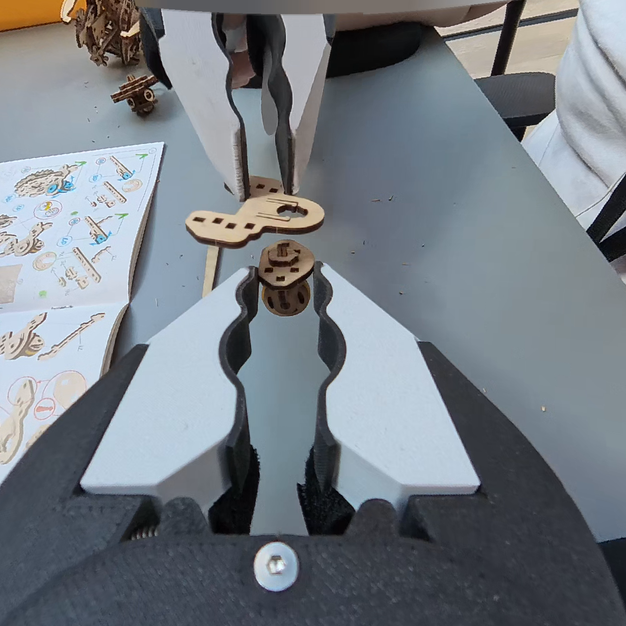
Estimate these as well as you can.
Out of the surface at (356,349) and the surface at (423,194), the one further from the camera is the surface at (423,194).
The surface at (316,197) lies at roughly 25.2 centimeters from the camera.
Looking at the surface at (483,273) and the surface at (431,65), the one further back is the surface at (431,65).
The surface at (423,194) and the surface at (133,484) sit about 23.6 centimeters from each other.
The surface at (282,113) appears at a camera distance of 15.2 centimeters.
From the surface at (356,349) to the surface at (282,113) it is 11.0 centimeters.
